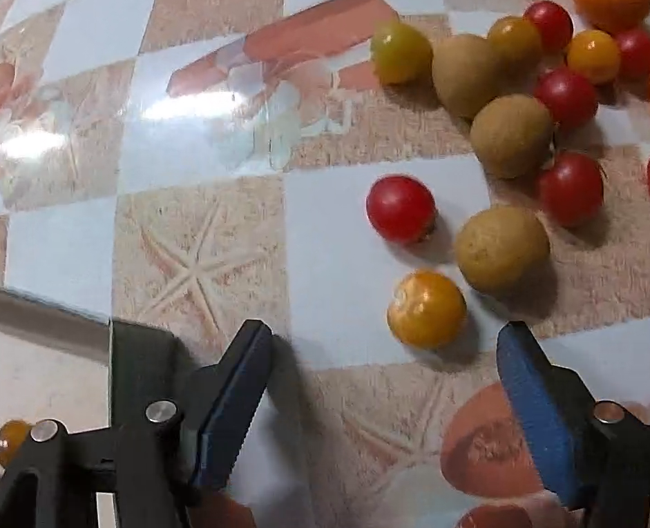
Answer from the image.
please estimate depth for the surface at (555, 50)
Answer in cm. 12.7 cm
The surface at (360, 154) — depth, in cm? 13.6 cm
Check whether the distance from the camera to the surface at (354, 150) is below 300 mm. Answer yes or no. Yes
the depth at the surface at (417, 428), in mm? 119 mm
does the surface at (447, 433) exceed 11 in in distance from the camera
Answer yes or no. No
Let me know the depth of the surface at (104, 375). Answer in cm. 13.2 cm
